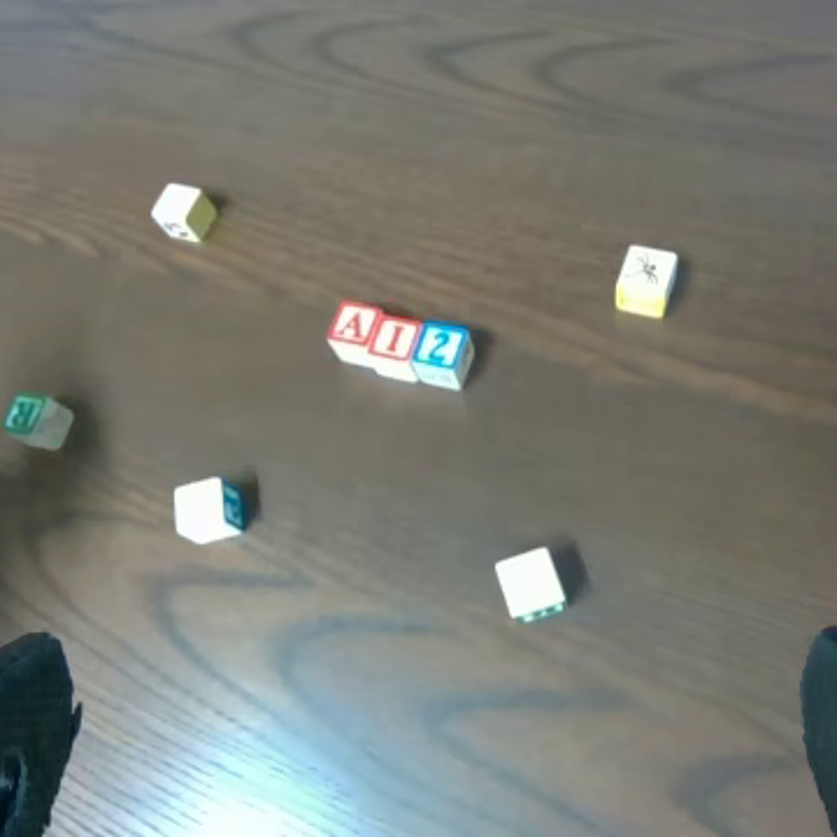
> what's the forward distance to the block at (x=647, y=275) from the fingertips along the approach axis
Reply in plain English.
It's 383 mm.
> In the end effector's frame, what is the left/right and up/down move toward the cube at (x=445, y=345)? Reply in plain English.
Aligning the claw with the cube at (x=445, y=345) in gripper coordinates takes 10 mm to the right and 84 mm down.
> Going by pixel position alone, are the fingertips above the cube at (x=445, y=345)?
No.
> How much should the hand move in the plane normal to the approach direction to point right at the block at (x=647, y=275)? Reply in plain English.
Move the gripper 133 mm to the right and 42 mm down.
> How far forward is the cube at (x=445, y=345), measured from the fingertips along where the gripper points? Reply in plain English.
374 mm in the pointing direction.
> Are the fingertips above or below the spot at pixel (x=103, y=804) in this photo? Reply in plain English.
In the photo, the fingertips are above the spot at pixel (x=103, y=804).
